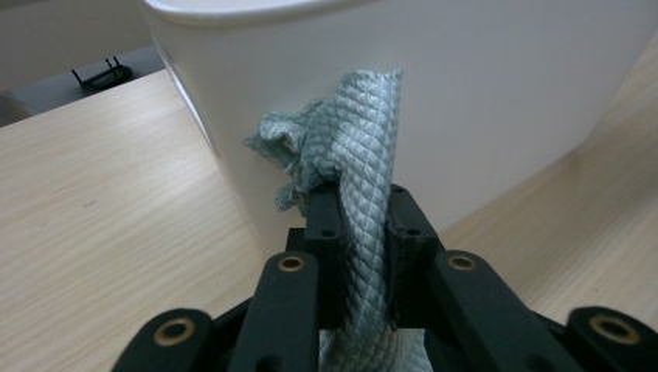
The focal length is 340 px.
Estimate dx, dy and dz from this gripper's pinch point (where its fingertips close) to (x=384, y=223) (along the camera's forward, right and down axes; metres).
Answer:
(-0.025, 0.005, 0.002)

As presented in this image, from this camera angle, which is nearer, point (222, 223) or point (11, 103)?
point (222, 223)

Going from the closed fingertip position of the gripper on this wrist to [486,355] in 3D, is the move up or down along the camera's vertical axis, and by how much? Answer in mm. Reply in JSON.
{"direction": "down", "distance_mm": 17}

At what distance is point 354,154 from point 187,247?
0.175m

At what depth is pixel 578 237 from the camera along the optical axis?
19.9 centimetres

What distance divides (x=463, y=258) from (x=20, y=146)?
0.434m

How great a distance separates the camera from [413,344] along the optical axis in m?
0.088

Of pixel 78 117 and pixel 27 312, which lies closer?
pixel 27 312

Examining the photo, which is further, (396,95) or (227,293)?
(227,293)

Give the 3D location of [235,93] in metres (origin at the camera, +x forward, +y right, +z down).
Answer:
(0.079, -0.022, -0.022)

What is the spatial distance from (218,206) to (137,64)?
2.184 metres

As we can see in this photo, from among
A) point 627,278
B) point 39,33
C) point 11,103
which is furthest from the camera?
point 11,103

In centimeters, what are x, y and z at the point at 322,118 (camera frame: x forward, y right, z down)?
(9.1, -0.2, -1.8)

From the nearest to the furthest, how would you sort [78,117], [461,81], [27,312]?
[461,81]
[27,312]
[78,117]

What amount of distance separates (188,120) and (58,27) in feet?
4.571

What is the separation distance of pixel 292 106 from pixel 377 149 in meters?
0.025

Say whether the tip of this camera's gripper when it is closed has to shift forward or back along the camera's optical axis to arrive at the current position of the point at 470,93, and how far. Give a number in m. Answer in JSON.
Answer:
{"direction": "forward", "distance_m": 0.021}

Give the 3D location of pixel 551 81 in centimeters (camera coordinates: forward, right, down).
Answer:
(17.4, 11.6, -5.5)

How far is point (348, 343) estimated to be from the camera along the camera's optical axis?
0.081 meters

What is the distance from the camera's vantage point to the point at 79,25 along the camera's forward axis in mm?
1300

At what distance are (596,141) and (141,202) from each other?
0.351 meters

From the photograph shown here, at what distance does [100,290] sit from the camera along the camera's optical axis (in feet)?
0.677

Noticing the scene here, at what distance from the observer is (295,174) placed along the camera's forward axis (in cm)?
9.8

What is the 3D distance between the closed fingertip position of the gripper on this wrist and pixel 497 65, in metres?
0.081

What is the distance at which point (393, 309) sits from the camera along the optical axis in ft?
0.267

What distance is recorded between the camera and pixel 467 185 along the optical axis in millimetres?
195

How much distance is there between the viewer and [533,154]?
0.216 meters
